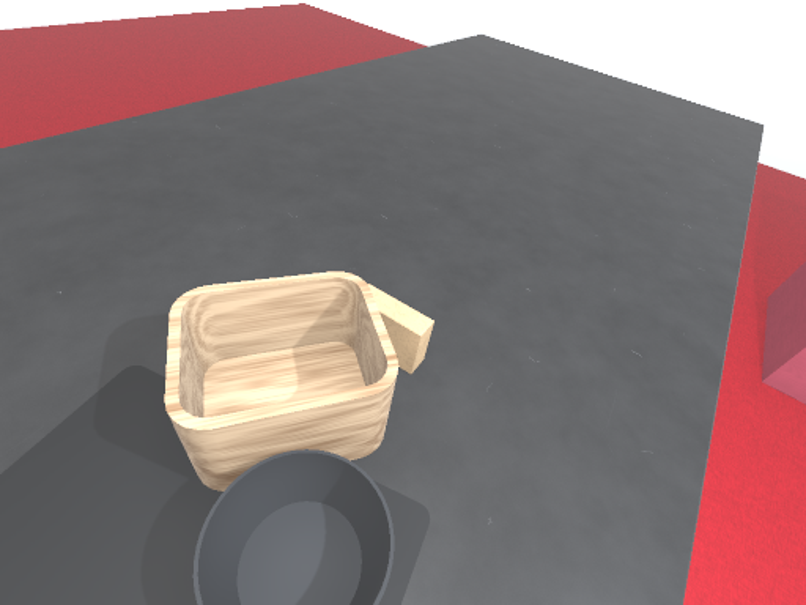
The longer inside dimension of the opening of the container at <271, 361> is 12.3 cm.
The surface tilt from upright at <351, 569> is 89°.
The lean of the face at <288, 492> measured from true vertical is 21°.
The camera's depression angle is 44°.
